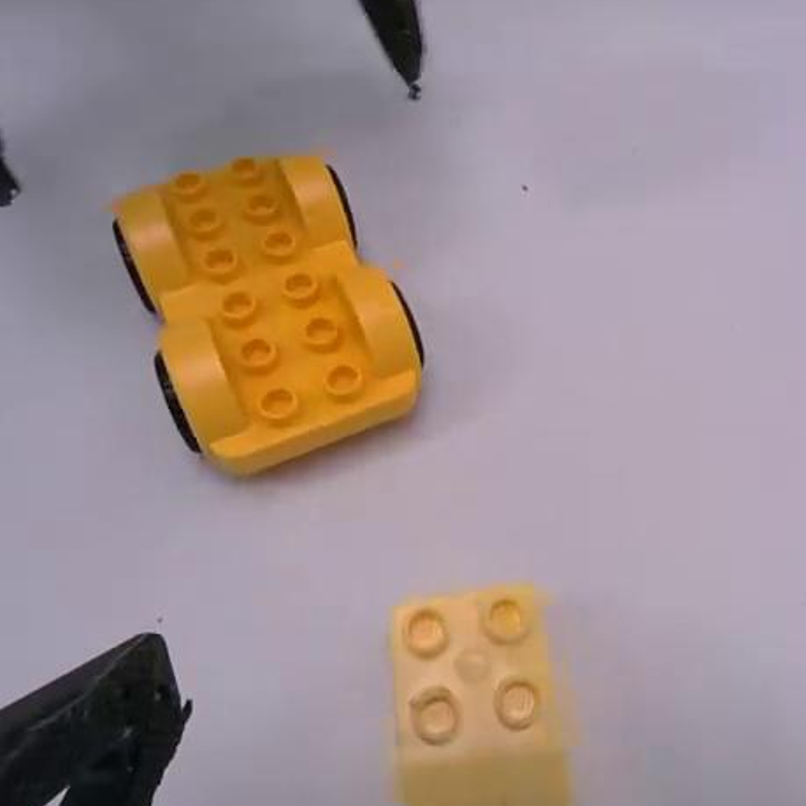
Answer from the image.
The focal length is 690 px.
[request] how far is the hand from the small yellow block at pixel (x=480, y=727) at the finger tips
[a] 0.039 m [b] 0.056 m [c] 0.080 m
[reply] a
